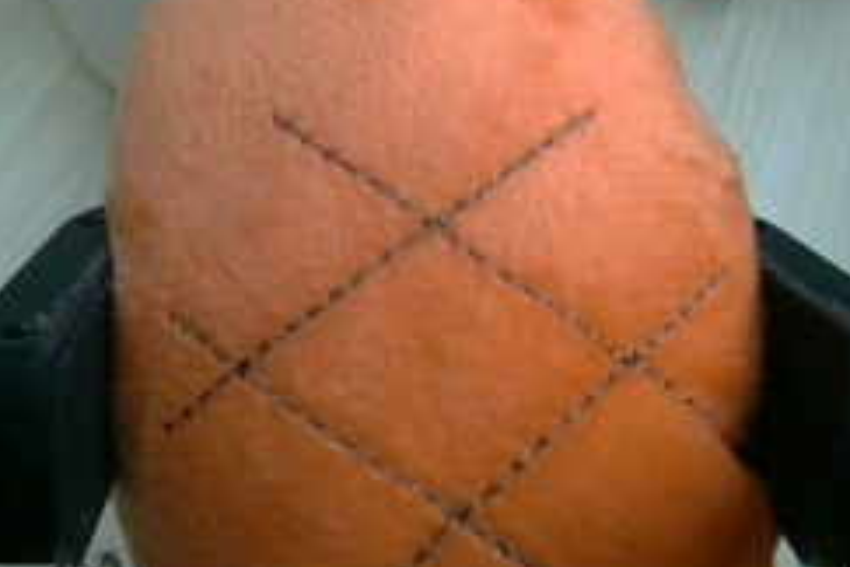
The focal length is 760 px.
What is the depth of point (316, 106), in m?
0.065
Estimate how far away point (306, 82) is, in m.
0.066
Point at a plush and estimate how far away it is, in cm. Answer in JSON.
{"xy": [438, 383], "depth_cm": 6.3}
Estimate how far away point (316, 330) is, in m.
0.064
